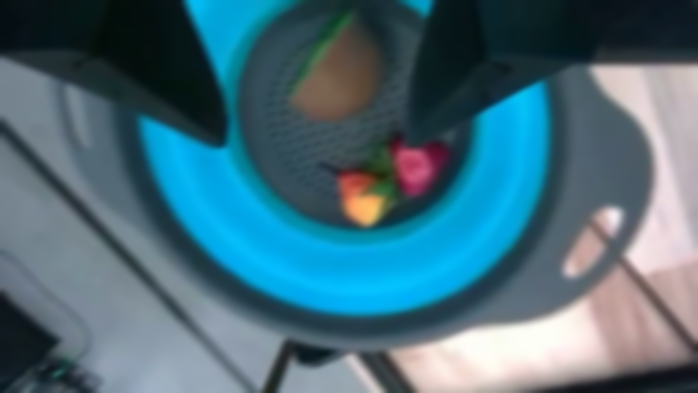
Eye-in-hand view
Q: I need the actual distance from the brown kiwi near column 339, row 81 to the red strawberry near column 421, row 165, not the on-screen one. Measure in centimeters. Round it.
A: ~6 cm
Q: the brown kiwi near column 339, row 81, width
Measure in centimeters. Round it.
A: I'd say 5 cm.
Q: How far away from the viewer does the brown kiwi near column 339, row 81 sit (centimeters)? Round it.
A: Maybe 17 cm.
